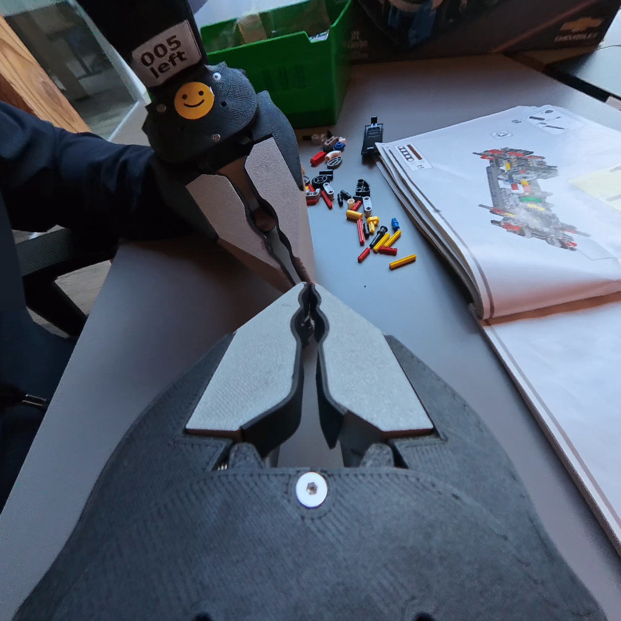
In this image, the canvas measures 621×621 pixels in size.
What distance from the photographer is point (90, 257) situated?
0.349 metres

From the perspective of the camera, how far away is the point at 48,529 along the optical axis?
0.516 feet

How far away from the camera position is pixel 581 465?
12.5 cm

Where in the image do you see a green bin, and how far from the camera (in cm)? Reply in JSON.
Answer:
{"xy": [285, 67], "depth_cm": 33.2}

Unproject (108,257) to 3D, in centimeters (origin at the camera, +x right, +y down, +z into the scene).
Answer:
(-27.0, -7.1, 34.9)

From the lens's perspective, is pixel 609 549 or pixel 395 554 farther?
pixel 609 549

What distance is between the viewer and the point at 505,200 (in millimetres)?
218

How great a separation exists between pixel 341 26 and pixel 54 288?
55.8 cm

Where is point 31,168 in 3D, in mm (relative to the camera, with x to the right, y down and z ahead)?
(-279, -142, 261)

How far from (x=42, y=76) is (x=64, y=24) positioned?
13.811ft

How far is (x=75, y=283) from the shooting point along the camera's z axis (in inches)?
56.24

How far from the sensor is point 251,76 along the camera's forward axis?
347mm

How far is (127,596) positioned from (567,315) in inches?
9.18

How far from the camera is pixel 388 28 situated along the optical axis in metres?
0.451

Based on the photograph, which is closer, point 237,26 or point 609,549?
point 609,549

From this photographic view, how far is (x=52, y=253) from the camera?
0.353 metres

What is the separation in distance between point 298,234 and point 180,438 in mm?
125

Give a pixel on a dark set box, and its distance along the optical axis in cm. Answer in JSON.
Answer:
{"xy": [470, 27], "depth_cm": 40.9}
